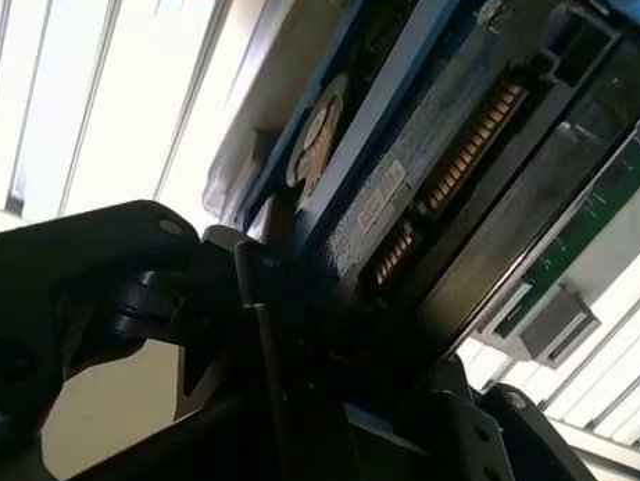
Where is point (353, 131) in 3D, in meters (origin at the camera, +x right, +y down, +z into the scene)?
(0.008, -0.027, 0.137)

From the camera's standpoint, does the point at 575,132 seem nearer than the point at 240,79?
Yes

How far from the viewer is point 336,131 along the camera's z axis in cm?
15.1

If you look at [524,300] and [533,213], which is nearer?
[533,213]

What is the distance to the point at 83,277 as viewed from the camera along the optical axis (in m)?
0.086

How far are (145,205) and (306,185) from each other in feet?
0.196

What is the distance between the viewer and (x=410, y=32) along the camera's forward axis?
12.8cm

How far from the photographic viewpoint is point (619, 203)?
0.762 ft

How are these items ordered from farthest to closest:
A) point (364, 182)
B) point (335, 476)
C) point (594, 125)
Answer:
1. point (364, 182)
2. point (594, 125)
3. point (335, 476)

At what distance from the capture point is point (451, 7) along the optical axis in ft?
0.375

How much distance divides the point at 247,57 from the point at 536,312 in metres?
0.186

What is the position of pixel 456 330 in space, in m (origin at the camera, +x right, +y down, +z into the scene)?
(0.025, 0.017, 0.103)

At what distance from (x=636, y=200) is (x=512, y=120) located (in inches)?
7.91

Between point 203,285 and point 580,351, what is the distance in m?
0.273

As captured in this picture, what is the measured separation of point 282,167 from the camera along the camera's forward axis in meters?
0.186

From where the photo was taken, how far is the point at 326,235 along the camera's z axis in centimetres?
13.3

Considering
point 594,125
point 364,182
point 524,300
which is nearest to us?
point 594,125

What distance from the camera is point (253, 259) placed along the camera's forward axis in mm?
117

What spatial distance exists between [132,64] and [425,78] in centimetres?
15.9

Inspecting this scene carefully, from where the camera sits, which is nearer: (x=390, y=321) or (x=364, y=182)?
(x=390, y=321)

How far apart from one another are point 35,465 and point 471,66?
96mm

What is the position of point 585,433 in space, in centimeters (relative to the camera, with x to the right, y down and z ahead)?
(16.5, 12.0, 34.0)

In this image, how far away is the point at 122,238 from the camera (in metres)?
0.096
